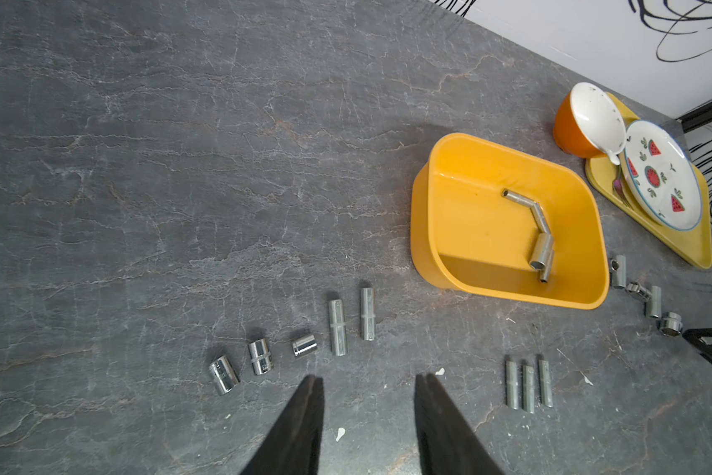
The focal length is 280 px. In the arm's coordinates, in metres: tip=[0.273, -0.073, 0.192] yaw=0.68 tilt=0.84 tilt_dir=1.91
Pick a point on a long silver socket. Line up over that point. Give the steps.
Long silver socket: at (335, 304)
Spot straight below the gripper: (301, 346)
Offset right in the image: about 0.031 m
Offset up in the image: about 0.034 m
Image right, in the arm's axes = (cos(yaw), sin(yaw)) = (cos(0.68), sin(0.68)) = (0.778, 0.629)
Image up, in the arm's axes = (-sin(yaw), cos(yaw)) = (-0.629, 0.778)
Move = offset right * image right + offset up * image up = 0.031 * (0.778, 0.629) + 0.034 * (-0.629, 0.778) = (0.003, 0.046) m
Target = tip + move = (0.273, -0.073) + (0.003, 0.046) = (0.276, -0.027) m
Length of the move = sqrt(0.003^2 + 0.046^2) = 0.046 m
Already lined up (within 0.02 m)? 0.046 >= 0.02, so no
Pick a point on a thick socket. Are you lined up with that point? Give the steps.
Thick socket: at (257, 348)
Spot straight below the gripper: (301, 346)
Offset right in the image: about -0.036 m
Offset up in the image: about 0.000 m
Image right, in the arm's axes = (cos(yaw), sin(yaw)) = (cos(0.68), sin(0.68)) = (0.778, 0.629)
Image up, in the arm's axes = (-sin(yaw), cos(yaw)) = (-0.629, 0.778)
Move = offset right * image right + offset up * image up = -0.036 * (0.778, 0.629) + 0.000 * (-0.629, 0.778) = (-0.028, -0.023) m
Target = tip + move = (0.273, -0.073) + (-0.028, -0.023) = (0.245, -0.096) m
Length of the move = sqrt((-0.028)^2 + (-0.023)^2) = 0.036 m
Lined up (within 0.02 m)? 0.036 >= 0.02, so no
